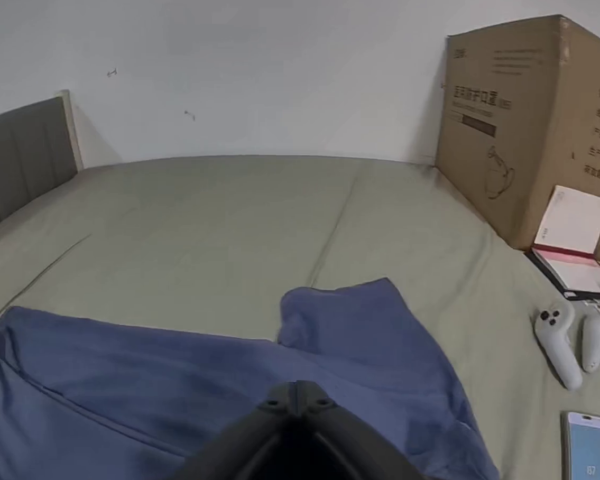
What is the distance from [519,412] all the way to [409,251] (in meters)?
0.32

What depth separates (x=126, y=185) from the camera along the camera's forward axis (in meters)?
0.82

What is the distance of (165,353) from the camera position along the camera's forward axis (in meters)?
0.29

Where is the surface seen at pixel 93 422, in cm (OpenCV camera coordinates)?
(-19.8, 17.1, 20.6)

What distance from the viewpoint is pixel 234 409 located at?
234 millimetres

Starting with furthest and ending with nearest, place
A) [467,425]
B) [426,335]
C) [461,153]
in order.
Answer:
[461,153]
[426,335]
[467,425]

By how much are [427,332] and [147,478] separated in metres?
0.34

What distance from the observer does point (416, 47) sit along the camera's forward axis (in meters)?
0.86

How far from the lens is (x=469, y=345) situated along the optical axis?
1.043ft

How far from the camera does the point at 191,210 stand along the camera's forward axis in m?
0.64

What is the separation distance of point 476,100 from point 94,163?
57.79 inches

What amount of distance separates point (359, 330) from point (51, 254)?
1.989 ft

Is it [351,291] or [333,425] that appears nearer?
[333,425]

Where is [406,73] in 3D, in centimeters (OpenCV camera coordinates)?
(37.0, -58.7, 91.1)

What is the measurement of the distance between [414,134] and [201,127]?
789mm

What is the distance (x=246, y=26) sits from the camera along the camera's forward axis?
2.822 feet

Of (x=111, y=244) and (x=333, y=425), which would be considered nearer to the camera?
(x=333, y=425)

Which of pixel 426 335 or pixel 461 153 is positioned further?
pixel 461 153

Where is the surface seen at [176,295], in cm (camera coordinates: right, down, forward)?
(-17.2, 7.5, 39.1)

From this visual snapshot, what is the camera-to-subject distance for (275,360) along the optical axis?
0.928ft

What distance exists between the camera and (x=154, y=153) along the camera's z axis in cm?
109.8

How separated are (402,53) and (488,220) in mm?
644

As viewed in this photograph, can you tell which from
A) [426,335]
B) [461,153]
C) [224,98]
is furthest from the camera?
[224,98]
